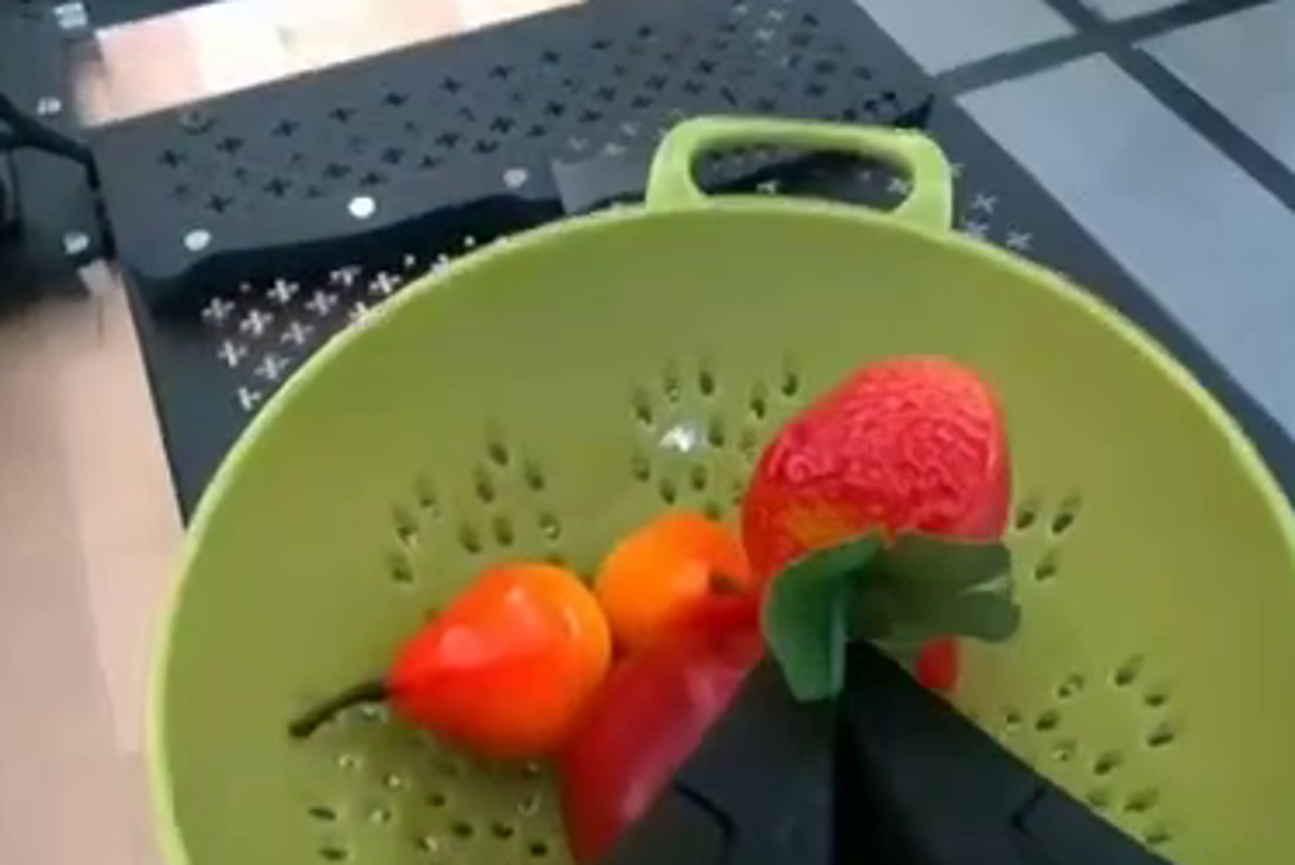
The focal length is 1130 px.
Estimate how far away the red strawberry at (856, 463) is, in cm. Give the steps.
Actual size ≈ 2.5 cm
Edges: (751, 482), (1005, 438)
Size in the image = √((1005 - 751)² + (482 - 438)²) = 258 px
Depth = focal length · actual size / size in the image = 1130 · 2.5 / 258 = 10.9 cm
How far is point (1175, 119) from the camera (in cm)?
193.3
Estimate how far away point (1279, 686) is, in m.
0.146
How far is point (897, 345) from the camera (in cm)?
20.1
